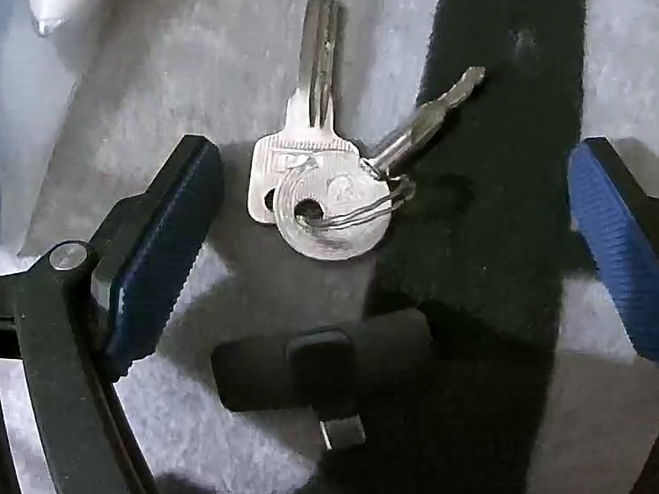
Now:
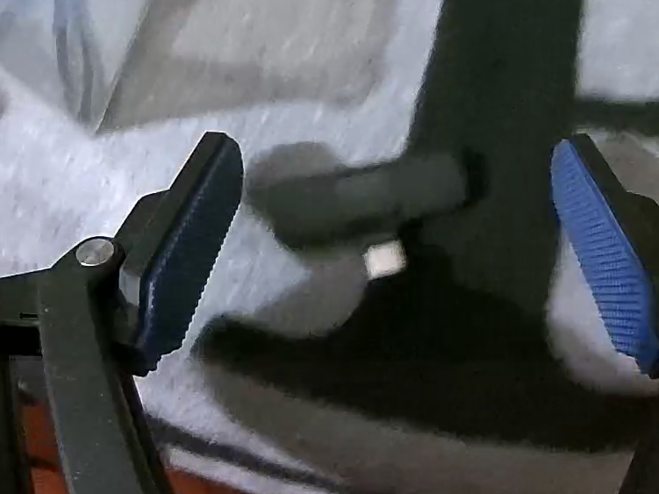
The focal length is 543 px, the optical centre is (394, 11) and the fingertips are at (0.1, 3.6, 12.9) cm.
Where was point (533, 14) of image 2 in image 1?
[520, 125]
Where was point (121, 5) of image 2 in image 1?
[39, 103]
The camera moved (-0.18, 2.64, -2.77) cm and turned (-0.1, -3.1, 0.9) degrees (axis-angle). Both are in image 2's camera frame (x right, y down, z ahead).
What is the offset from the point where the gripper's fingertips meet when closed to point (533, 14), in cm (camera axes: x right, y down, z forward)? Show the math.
Same point in image 1: (520, 125)
Lens distortion: small
Corrected for the turn = (520, 125) rotated by (0.1, 3.1, -0.9) degrees = (553, 123)
Disparity in y = 123 - 14 = 109 px
Pixels from centre = 123 - 11 = 112 px
Depth = (focal length * move down - pixels from centre * move ahead) / disparity = (543 * 2.64 - 112 * (-2.77)) / 109 = (1433.52 - (-310.24)) / 109 = 1743.76 / 109 = 16.0 cm
Right of the camera = (x - centre x) * depth / focal length = (533 - 394) * 16.0 / 543 = 4.1 cm
Down from the camera = (y - centre y) * depth / focal length = (14 - 11) * 16.0 / 543 = 0.1 cm
Offset = (right, down, depth) - fingertips = (4.1, 0.1, 16.0) - (0.1, 3.6, 12.9) = (4.0, -3.5, 3.1) cm
Between the fingers? no
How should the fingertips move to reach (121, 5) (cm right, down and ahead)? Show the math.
Same point in image 1: (39, 103)
Lens distortion: too large to triangulate
Estimated depth ~ 14.2 cm
Right of the camera ~ -7.8 cm
Down from the camera ~ -0.2 cm
Offset = (right, down, depth) - fingertips = (-7.8, -0.2, 14.2) - (0.1, 3.6, 12.9) = (-7.9, -3.8, 1.3) cm
Between the fingers? no
